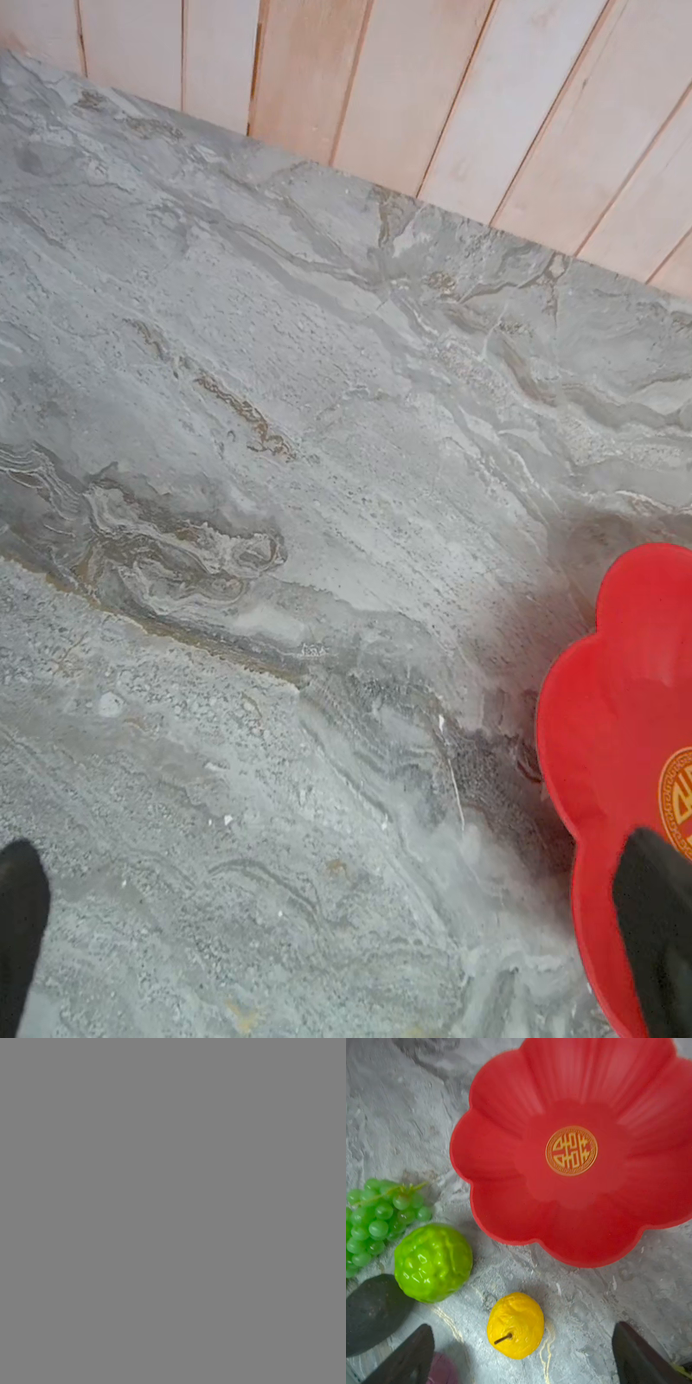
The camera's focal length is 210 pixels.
sideways alignment to the red flower-shaped fruit bowl at 594,1080: 0.089 m right
end effector approach offset of the red flower-shaped fruit bowl at 594,1080: 0.227 m
the red flower-shaped fruit bowl at 594,1080 above/below tool axis (wrist cam): 0.107 m up
